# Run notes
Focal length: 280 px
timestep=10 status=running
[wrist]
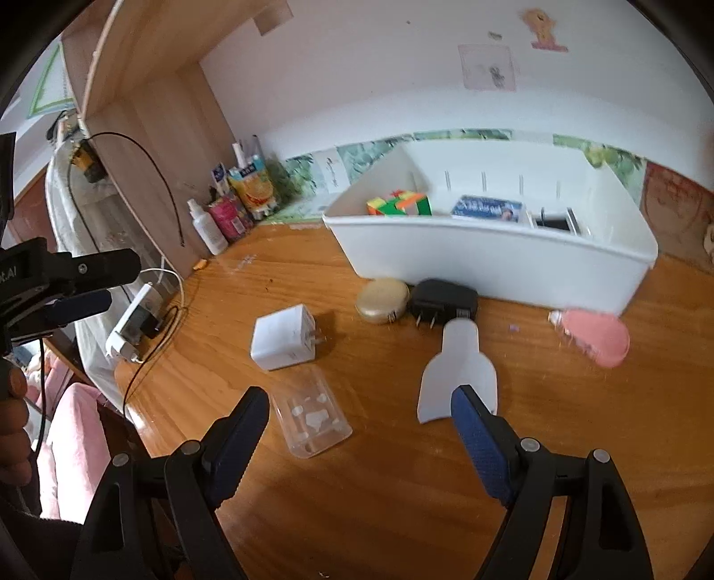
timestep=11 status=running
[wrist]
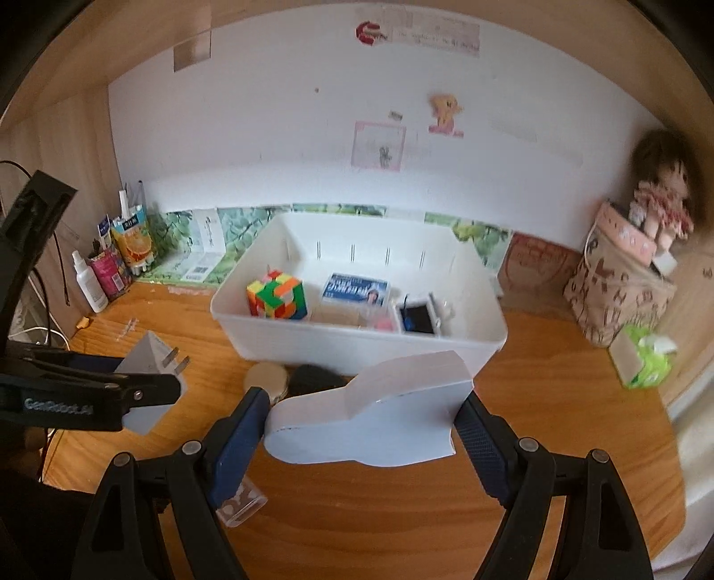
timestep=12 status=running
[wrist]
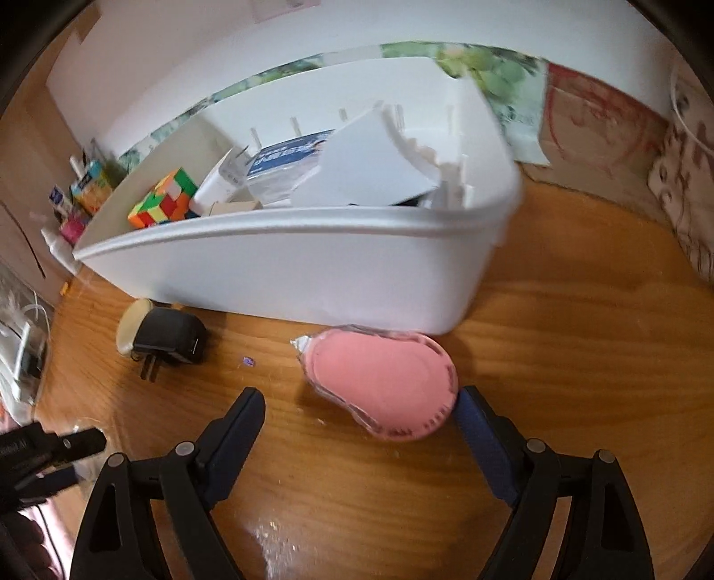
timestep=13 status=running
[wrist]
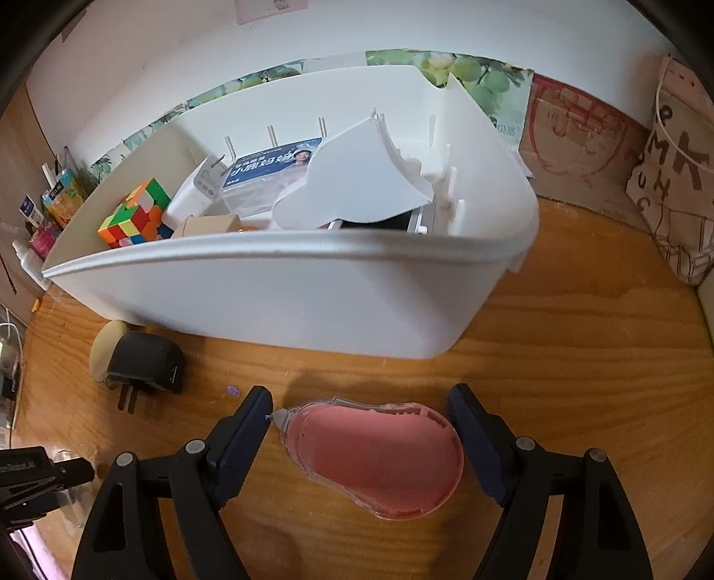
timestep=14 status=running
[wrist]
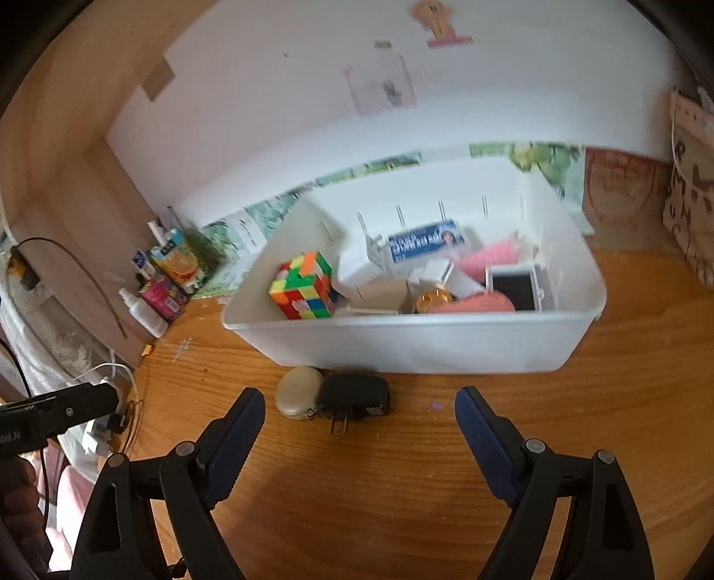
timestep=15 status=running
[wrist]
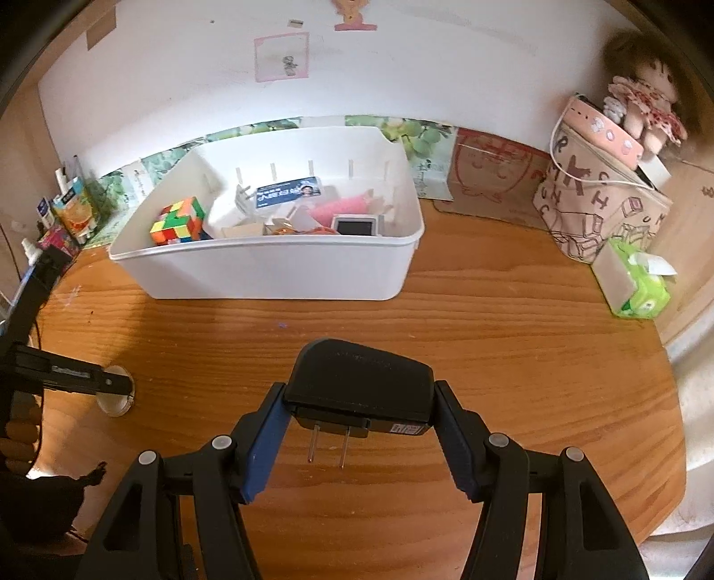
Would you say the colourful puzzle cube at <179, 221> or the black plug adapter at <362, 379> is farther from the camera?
The colourful puzzle cube
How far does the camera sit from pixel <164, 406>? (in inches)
About 7.8 in
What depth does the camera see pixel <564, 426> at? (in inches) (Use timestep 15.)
About 7.6 in
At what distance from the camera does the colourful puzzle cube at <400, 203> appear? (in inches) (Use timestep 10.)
About 11.4 in
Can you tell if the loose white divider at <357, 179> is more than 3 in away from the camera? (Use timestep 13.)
Yep
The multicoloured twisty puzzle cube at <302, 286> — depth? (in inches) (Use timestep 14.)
About 10.9 in
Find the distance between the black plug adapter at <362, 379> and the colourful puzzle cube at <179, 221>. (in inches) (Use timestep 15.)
About 11.4 in
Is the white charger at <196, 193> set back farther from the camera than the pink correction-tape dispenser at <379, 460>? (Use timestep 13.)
Yep
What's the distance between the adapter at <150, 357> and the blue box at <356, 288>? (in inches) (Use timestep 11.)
About 10.8 in
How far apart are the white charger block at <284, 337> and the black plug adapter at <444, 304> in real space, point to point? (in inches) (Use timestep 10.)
About 5.8 in
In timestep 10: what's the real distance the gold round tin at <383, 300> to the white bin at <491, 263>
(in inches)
About 4.2 in
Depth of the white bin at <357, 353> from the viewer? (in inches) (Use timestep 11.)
About 10.9 in
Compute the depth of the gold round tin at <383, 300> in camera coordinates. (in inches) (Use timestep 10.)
About 10.3 in
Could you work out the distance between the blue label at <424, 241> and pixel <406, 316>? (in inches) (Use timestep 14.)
About 6.0 in
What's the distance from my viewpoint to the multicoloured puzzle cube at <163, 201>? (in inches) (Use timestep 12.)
About 7.1 in
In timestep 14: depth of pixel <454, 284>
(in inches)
About 8.7 in
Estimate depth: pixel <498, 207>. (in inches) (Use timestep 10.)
About 10.9 in
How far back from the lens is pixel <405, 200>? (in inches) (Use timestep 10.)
About 11.4 in
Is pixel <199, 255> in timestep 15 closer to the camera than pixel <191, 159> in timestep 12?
Yep
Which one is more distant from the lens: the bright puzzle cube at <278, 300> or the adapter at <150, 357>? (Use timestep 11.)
The bright puzzle cube
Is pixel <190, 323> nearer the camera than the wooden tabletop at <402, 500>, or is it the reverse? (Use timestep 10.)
The wooden tabletop at <402, 500>
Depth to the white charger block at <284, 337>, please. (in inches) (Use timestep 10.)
About 9.7 in
